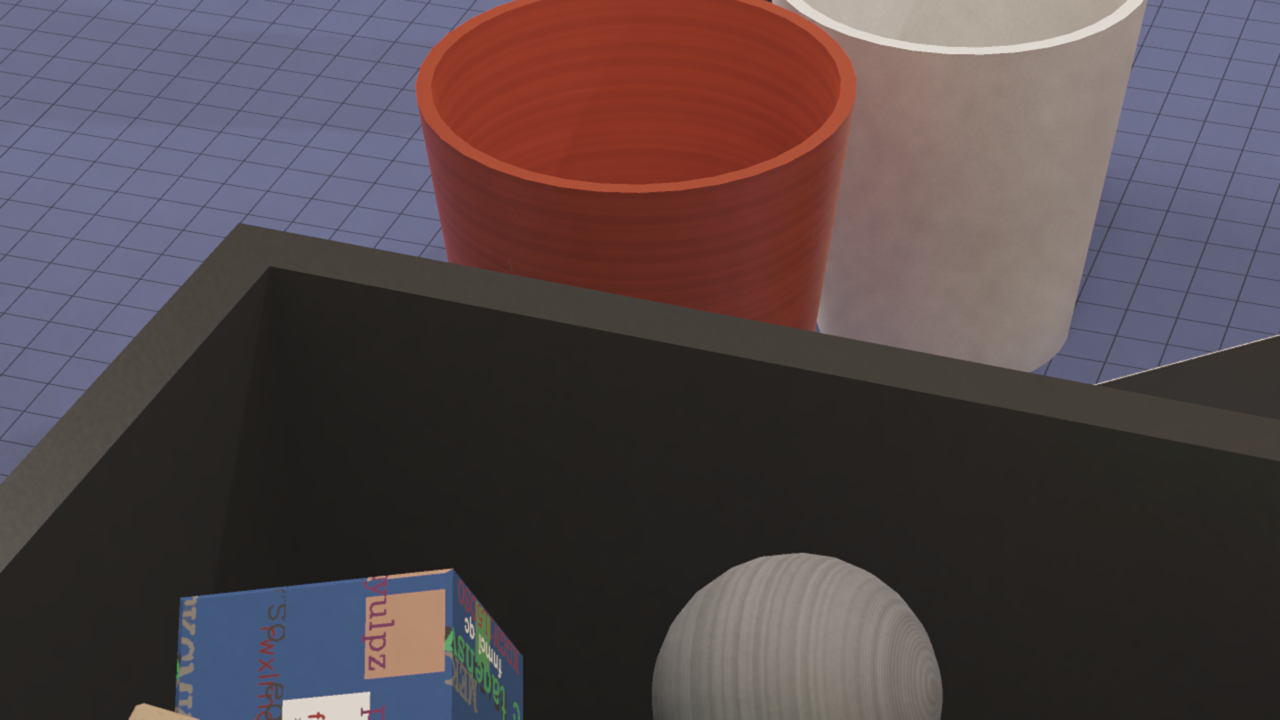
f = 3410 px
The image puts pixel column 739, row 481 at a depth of 55.8 centimeters.
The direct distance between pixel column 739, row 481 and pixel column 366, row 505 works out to 7.1 centimeters.
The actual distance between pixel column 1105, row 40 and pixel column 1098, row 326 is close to 9.0 centimeters.
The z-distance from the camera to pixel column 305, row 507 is 59.5 centimeters.
